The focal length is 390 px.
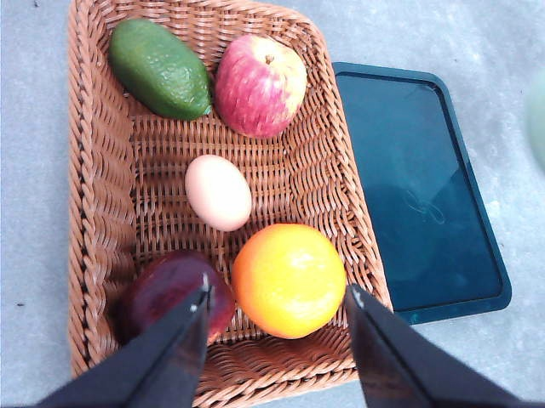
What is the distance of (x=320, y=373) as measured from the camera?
0.240 metres

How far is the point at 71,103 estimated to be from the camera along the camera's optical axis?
243 mm

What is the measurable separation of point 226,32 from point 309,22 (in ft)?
0.238

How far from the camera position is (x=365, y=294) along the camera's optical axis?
11.6 cm

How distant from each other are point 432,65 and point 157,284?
423 mm

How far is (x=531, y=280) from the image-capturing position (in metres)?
0.415

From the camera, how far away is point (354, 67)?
0.419 metres

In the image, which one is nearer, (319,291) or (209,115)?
(319,291)

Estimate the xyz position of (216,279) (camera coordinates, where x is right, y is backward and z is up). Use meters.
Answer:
(-0.040, -0.231, -0.045)

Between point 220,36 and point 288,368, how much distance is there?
266 millimetres

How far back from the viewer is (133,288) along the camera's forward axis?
0.223m

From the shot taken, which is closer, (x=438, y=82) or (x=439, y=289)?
(x=439, y=289)

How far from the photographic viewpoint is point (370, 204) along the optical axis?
371 millimetres

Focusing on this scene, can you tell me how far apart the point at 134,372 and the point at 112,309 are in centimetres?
17.3

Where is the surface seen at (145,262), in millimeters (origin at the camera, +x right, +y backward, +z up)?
(-98, -275, -42)

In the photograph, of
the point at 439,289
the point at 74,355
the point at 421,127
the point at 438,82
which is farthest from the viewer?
the point at 438,82

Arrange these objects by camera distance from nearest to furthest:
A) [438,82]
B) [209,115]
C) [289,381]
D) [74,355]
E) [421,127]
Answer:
[74,355] → [289,381] → [209,115] → [421,127] → [438,82]

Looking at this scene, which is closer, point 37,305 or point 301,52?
point 37,305

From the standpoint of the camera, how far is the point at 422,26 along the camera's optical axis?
0.501m

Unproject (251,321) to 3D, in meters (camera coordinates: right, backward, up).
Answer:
(-0.023, -0.285, -0.087)

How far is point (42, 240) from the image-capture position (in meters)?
0.267

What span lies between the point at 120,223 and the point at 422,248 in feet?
0.888

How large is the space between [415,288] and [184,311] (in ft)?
0.970
